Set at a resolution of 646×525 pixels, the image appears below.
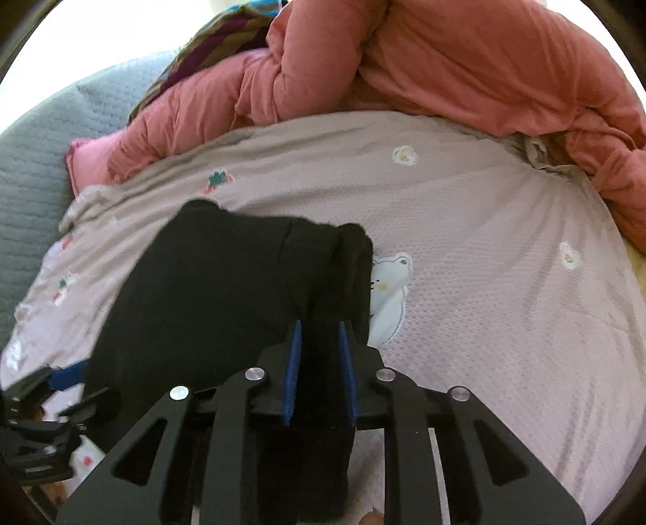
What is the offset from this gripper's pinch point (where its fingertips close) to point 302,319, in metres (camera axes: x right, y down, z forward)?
(-0.011, -0.007, 0.004)

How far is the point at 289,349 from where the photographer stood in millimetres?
93

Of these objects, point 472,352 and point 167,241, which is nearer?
point 472,352

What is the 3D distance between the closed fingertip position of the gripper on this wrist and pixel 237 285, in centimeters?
6.1

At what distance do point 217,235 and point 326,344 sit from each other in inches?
4.94

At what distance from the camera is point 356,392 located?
0.235 feet

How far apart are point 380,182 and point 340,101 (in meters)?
0.236

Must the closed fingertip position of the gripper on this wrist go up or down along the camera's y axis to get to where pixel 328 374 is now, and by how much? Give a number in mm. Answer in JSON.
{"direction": "down", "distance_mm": 19}

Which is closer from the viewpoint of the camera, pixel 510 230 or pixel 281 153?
pixel 510 230

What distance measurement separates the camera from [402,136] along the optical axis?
313 millimetres

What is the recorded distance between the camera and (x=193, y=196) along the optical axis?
1.136 ft

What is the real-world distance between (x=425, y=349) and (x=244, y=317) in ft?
0.377

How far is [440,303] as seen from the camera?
162mm

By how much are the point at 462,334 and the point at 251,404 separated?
0.140 m

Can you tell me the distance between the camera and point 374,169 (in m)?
0.286

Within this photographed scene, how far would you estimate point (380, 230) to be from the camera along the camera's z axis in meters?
0.221

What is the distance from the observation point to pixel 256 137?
1.276 feet

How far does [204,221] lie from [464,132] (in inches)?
15.01

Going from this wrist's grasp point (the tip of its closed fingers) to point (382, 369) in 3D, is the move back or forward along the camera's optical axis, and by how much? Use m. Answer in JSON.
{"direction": "back", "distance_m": 0.050}

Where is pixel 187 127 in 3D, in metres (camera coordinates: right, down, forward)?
(-0.271, -0.281, 0.394)

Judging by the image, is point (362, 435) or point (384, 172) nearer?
point (362, 435)

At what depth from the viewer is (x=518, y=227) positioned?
18.3cm

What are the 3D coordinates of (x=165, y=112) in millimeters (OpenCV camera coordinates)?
(-338, -335, 382)

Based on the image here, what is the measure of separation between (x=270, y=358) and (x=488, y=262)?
0.595 ft

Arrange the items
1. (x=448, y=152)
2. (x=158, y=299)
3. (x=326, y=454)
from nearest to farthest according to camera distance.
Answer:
1. (x=326, y=454)
2. (x=158, y=299)
3. (x=448, y=152)

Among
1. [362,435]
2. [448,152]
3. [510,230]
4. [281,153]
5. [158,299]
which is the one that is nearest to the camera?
[362,435]

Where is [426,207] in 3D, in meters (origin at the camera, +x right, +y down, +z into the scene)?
(0.104, -0.057, 0.225)
